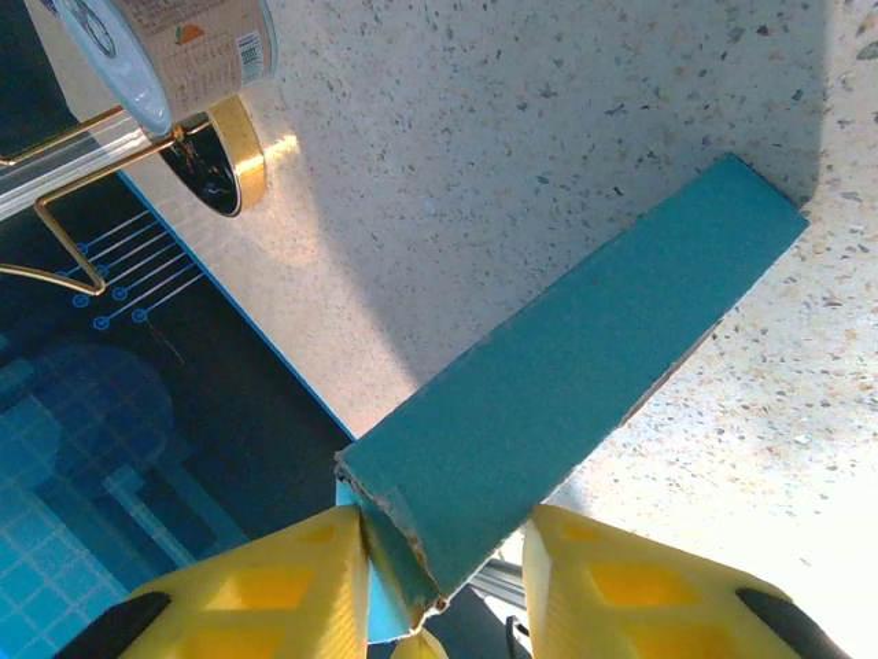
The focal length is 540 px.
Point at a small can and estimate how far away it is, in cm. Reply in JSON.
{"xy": [169, 58], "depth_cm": 22.1}
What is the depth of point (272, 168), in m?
0.344
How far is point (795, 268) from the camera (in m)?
0.148
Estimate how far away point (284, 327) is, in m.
0.574
